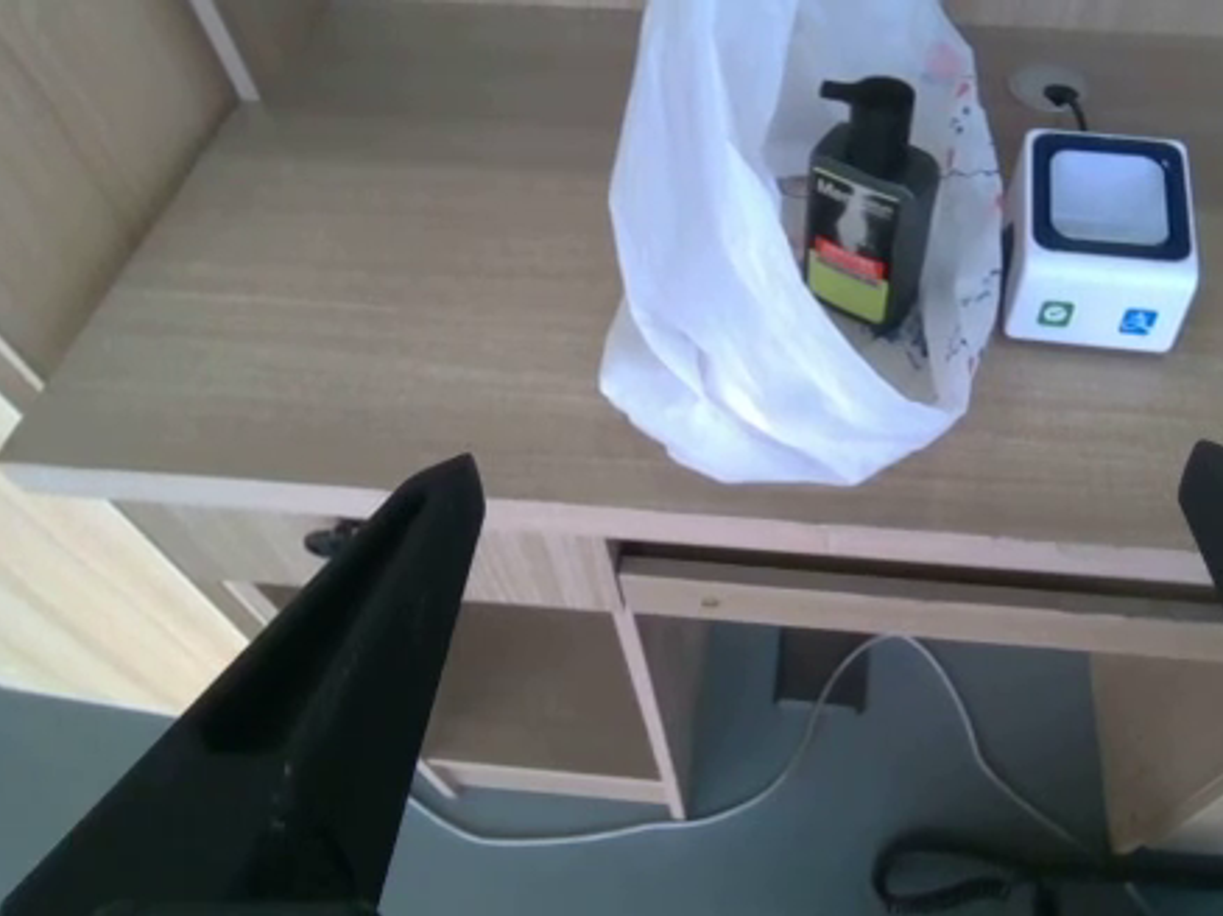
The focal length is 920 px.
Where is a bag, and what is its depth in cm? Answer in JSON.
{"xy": [777, 400], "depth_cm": 39.6}
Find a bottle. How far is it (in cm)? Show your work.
Location: (875, 177)
Edges: (863, 318), (881, 76)
Size in the image = √((881 − 863)² + (318 − 76)²) = 243 px
Physical size ≈ 12.6 cm
Distance from the camera = focal length × physical size ÷ size in the image = 920 × 12.6 ÷ 243 = 47.7 cm
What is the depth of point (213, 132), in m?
0.630
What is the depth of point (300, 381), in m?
0.494
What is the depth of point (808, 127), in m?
0.570
